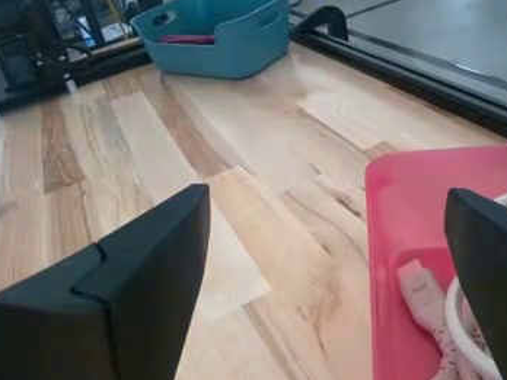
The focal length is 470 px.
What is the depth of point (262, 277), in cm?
30.2
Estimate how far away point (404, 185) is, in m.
0.278
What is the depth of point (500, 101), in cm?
40.8
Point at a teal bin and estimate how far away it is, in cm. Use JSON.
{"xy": [252, 42], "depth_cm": 58.1}
